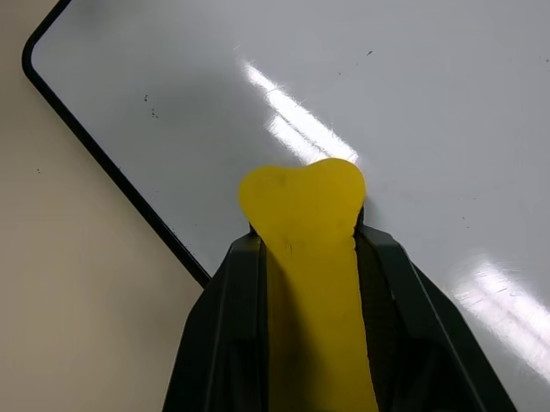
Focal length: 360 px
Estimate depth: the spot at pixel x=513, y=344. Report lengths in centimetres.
9.3 centimetres.

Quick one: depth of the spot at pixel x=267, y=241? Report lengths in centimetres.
9.4 centimetres.

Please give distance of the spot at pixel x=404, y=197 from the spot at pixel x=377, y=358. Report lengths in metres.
0.052 metres.

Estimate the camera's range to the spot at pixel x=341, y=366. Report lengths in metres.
0.082 metres.

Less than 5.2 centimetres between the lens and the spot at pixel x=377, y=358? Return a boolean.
False

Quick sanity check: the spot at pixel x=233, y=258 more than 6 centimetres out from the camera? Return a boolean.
True

